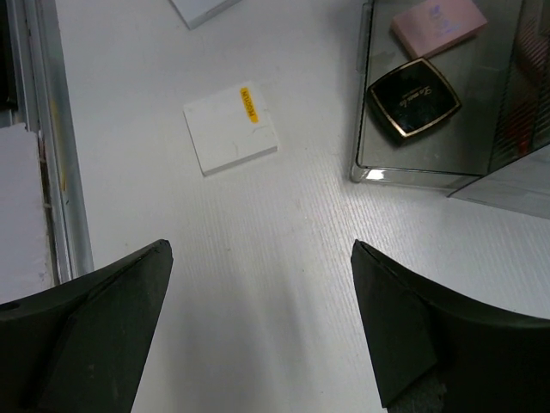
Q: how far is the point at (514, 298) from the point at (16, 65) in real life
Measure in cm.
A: About 56.4 centimeters, straight-line.
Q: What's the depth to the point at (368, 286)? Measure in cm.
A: Maybe 12.7 centimeters.
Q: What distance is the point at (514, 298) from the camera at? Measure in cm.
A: That's 29.1 centimeters.
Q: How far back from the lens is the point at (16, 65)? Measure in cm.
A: Around 37.8 centimeters.
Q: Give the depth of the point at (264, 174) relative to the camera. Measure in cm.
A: It's about 33.0 centimeters away.
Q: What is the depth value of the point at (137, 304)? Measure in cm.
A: Roughly 11.4 centimeters from the viewpoint.
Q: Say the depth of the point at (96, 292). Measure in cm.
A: The depth is 8.9 centimeters.
